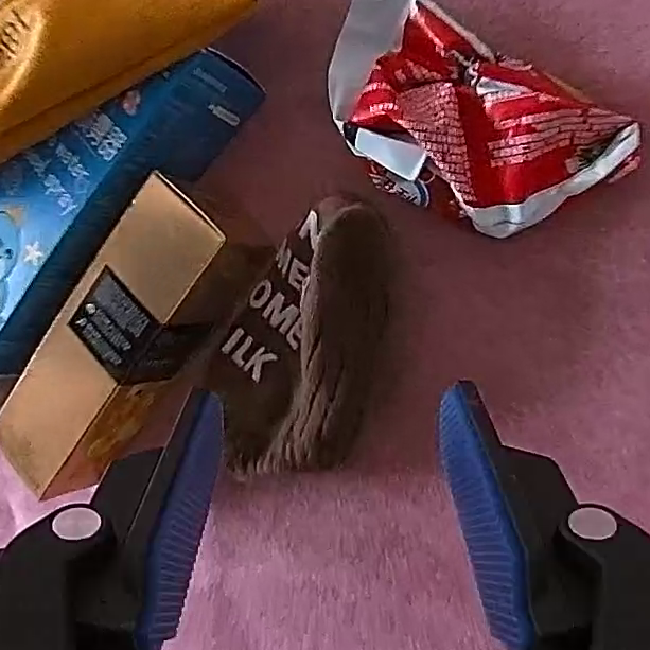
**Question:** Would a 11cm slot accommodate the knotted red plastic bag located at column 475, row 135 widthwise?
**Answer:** Yes.

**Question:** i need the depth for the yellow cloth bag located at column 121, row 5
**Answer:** 18.4cm.

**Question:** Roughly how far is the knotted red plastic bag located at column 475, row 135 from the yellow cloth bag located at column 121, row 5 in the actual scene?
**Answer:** 11.3cm.

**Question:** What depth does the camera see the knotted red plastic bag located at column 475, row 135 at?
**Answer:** 17.9cm.

